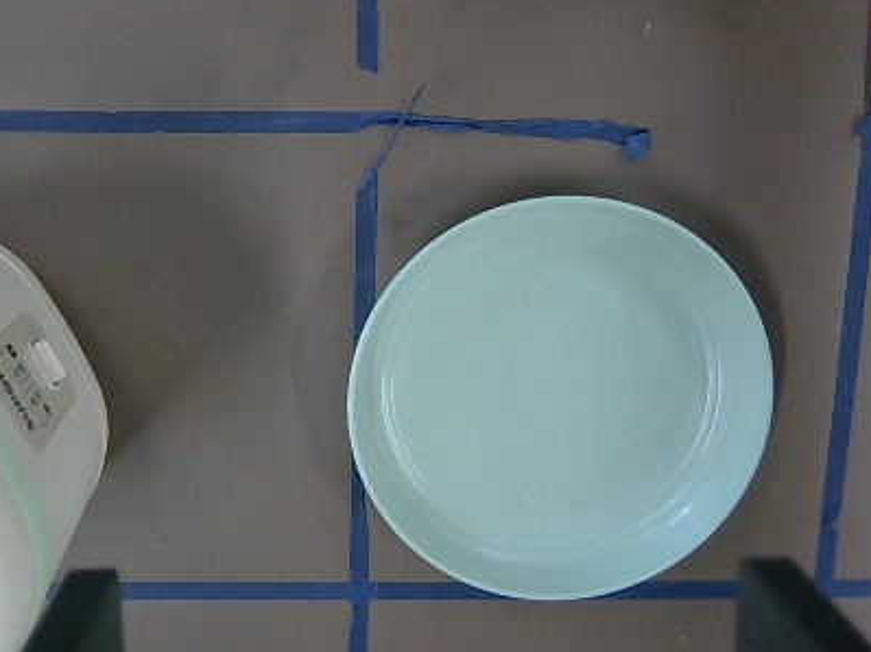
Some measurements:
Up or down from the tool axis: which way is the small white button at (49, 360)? down
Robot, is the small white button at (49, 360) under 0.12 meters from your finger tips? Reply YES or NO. NO
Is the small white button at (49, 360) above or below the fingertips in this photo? above
